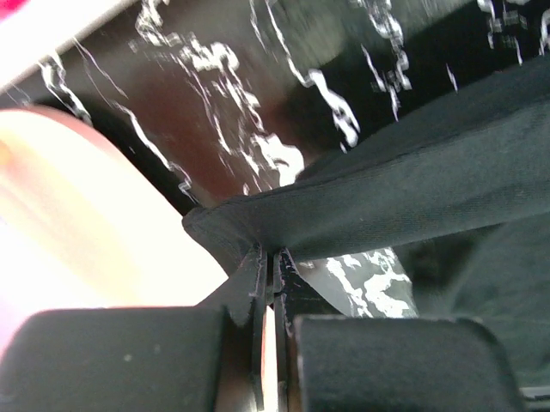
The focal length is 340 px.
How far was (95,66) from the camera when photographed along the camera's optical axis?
0.802 ft

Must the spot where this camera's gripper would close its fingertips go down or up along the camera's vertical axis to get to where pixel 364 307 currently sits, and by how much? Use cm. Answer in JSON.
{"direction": "down", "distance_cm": 7.2}

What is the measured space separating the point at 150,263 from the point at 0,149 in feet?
0.51

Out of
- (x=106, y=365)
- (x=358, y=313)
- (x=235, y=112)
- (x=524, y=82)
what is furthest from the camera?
(x=235, y=112)

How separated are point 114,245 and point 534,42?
340 millimetres

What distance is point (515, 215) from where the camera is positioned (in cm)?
20.3

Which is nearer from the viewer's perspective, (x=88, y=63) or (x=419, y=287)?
(x=88, y=63)

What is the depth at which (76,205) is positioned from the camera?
0.960 ft

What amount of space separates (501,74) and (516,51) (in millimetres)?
12

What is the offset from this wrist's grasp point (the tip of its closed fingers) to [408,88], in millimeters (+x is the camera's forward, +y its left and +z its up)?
(49, -81, 91)

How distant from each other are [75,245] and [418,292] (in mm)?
321

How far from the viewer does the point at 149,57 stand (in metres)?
0.23

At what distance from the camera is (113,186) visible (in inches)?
10.66

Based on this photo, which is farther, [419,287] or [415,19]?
[419,287]

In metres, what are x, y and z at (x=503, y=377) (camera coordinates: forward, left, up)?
(0.030, -0.020, -0.015)

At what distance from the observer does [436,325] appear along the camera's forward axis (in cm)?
3.3

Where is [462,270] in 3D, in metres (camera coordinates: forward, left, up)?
(0.243, -0.136, -0.045)

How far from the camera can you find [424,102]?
0.20 m

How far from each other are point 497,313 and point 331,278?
0.432 ft

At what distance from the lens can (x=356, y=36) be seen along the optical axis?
0.19 m

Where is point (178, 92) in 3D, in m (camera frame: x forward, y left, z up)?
(0.238, 0.070, 0.084)

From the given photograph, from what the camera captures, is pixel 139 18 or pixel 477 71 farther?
pixel 139 18

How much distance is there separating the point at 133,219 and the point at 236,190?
9.6 centimetres

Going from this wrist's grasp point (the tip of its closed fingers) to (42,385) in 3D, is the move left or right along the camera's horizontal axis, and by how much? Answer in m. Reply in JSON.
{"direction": "left", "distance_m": 0.018}

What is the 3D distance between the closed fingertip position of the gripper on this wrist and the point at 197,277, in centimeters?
19.4

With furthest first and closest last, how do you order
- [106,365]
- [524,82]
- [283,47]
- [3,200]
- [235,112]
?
[3,200] > [235,112] > [283,47] > [524,82] > [106,365]

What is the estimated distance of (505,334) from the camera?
0.03m
